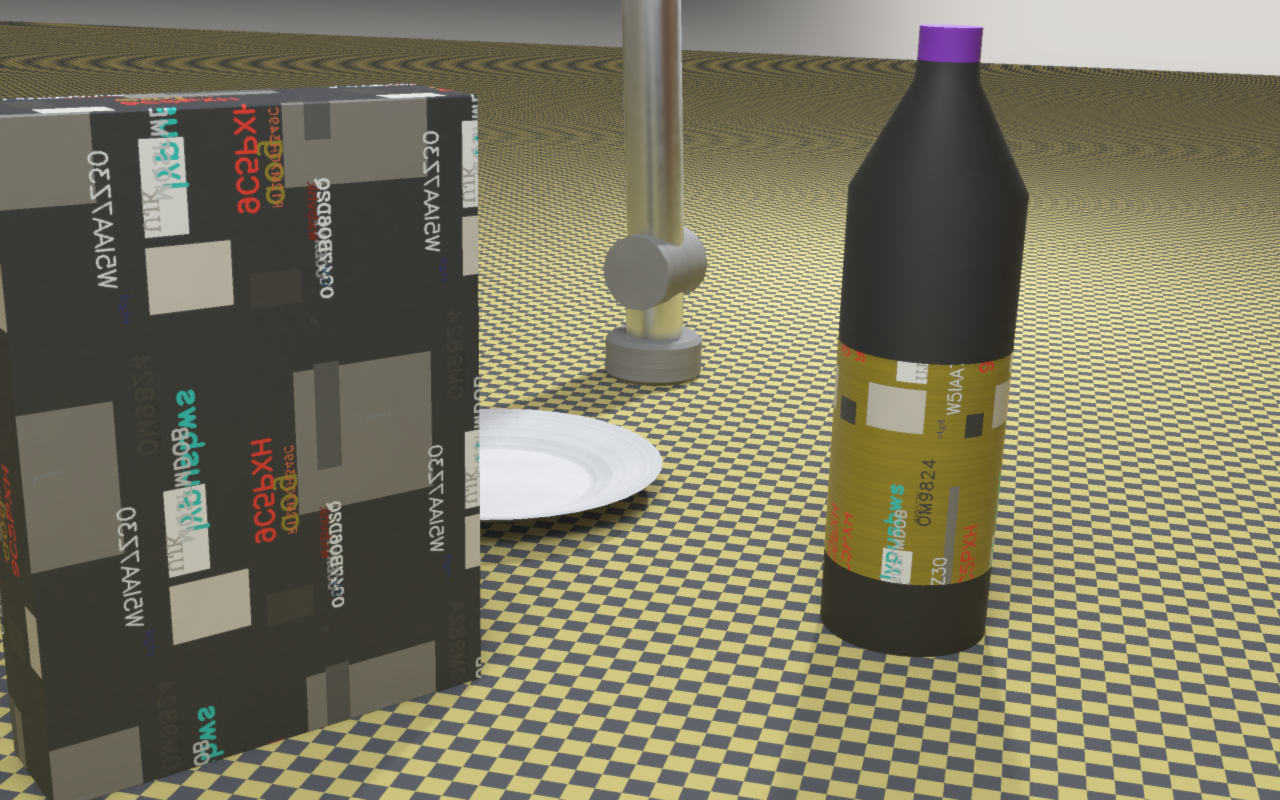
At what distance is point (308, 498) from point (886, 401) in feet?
0.920

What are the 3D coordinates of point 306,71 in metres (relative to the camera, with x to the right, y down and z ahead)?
(-0.892, -0.878, 4.006)

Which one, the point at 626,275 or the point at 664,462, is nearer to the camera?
the point at 664,462

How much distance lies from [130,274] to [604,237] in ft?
4.212

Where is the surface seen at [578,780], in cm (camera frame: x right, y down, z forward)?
(-2.6, 16.4, 64.4)

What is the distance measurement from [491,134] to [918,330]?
85.44 inches

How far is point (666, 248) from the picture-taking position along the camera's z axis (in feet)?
3.929

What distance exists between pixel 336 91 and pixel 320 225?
0.220 ft

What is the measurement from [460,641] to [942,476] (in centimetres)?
24.8

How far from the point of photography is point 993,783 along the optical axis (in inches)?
25.60

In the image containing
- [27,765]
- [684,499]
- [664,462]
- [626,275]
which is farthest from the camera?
[626,275]

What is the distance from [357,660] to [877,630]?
26.4 centimetres

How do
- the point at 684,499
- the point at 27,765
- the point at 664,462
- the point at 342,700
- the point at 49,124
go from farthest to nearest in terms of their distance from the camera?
the point at 664,462, the point at 684,499, the point at 342,700, the point at 27,765, the point at 49,124

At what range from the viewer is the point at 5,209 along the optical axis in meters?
0.541

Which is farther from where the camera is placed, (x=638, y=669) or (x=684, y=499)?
(x=684, y=499)

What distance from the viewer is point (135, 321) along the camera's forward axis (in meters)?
0.581

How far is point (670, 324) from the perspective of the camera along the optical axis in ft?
4.025

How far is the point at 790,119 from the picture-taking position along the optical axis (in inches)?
125.00

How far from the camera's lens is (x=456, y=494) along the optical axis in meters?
0.694

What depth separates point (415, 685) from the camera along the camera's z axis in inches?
27.83

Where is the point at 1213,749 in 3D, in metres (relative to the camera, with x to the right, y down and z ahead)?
(0.262, 0.159, 0.683)

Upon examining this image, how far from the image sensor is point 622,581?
84.7 centimetres
